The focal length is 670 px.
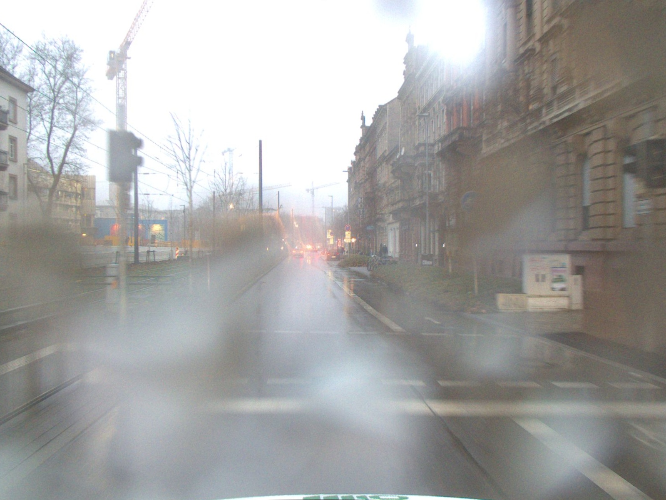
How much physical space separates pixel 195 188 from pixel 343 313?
45965 mm

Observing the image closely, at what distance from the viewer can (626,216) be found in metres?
23.1

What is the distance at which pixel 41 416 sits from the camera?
19.7ft

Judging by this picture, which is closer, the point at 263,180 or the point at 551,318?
the point at 551,318

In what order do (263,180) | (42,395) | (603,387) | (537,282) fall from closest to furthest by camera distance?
(42,395) < (603,387) < (537,282) < (263,180)

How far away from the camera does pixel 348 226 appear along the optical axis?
6499 centimetres

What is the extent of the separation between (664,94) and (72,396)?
18.6m

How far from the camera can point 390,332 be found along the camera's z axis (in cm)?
1280

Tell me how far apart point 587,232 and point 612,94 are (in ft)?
19.1

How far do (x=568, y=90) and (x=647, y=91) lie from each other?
212 inches

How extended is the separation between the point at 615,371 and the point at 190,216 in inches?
532

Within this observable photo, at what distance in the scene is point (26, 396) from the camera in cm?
568

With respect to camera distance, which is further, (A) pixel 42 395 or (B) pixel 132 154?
(B) pixel 132 154

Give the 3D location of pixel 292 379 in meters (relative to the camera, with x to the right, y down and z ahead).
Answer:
(-0.48, 1.47, 8.03)

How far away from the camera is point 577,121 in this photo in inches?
1026

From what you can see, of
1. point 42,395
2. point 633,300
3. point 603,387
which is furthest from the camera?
point 633,300

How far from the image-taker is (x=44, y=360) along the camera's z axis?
612 centimetres

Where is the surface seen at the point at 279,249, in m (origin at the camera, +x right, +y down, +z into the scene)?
(-4.38, -0.04, 54.63)

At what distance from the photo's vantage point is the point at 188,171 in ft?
64.5

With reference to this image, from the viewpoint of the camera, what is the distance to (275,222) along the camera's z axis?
54.5 meters

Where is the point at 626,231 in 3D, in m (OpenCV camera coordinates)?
(9.94, -0.60, 22.93)

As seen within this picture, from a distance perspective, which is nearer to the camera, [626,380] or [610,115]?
[626,380]

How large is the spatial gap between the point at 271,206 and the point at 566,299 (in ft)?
127
